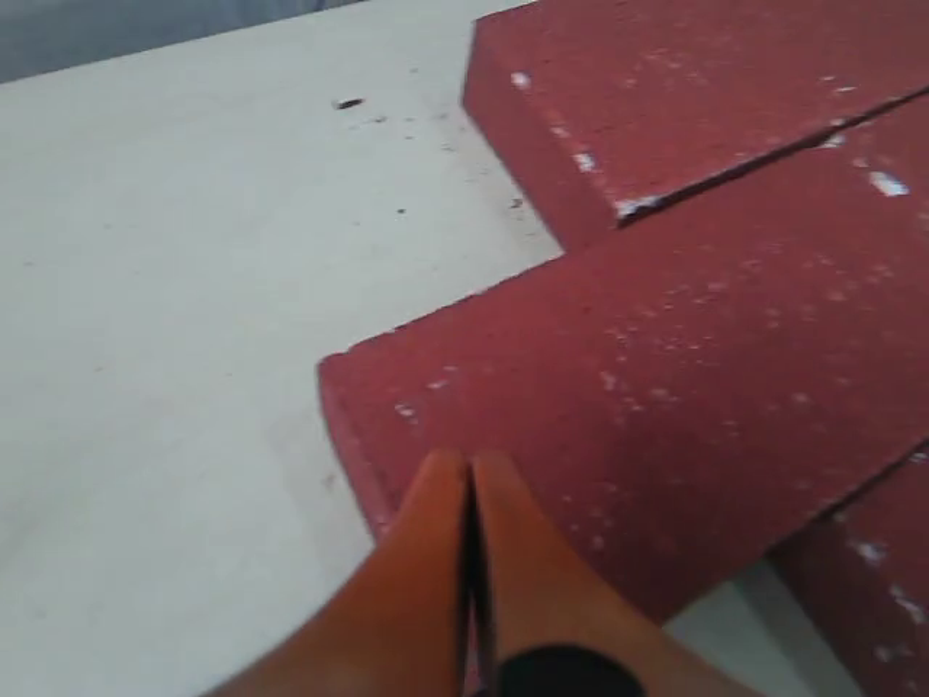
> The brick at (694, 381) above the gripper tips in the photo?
Yes.
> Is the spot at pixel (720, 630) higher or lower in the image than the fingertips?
In the image, the spot at pixel (720, 630) appears lower than the fingertips.
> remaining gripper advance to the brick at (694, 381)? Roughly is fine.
Still 5 in.
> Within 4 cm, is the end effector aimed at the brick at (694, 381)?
no
